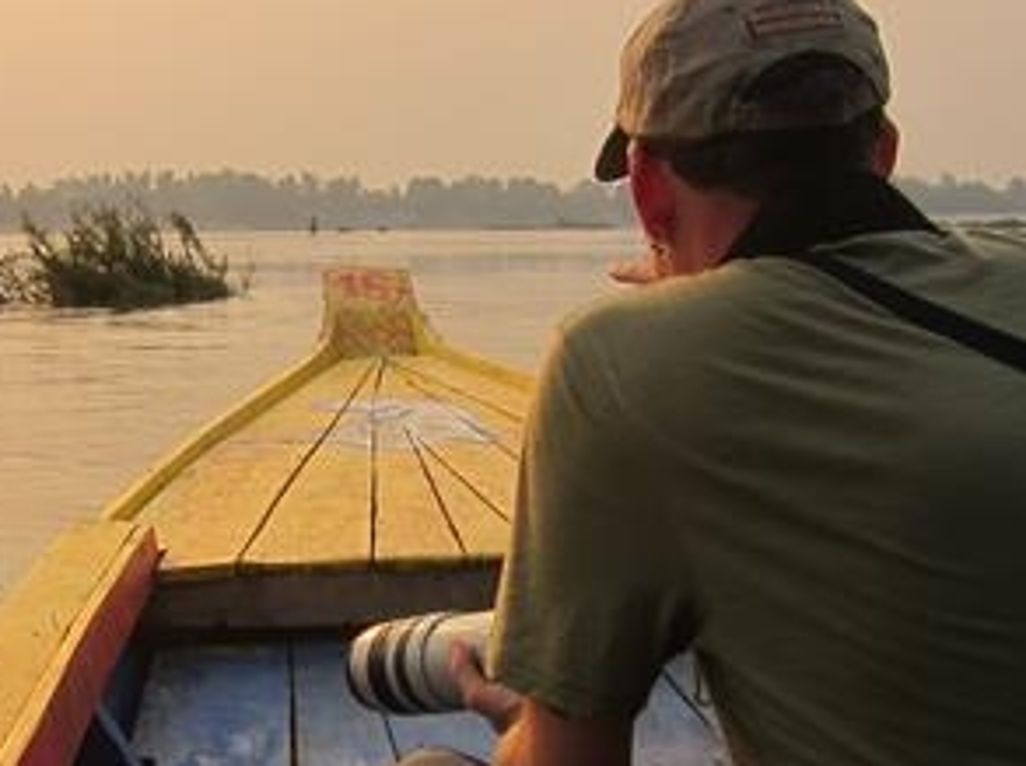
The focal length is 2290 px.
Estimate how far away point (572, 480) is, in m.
1.666
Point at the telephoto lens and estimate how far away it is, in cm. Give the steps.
Location: (414, 662)
Edge pixels: (348, 687), (488, 627)
Span in the image = sqrt((488 - 348)^2 + (687 - 627)^2) = 152 px
True span ≈ 13.5 cm
Depth = focal length * true span / span in the image = 2290 * 13.5 / 152 = 203.4 cm
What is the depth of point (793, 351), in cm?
159.3
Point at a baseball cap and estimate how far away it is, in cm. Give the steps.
Location: (737, 54)
Edge pixels: (618, 96), (877, 26)
Span in the image = sqrt((877 - 618)^2 + (96 - 26)^2) = 268 px
True span ≈ 19.4 cm
Depth = focal length * true span / span in the image = 2290 * 19.4 / 268 = 165.8 cm
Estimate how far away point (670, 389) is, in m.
1.620
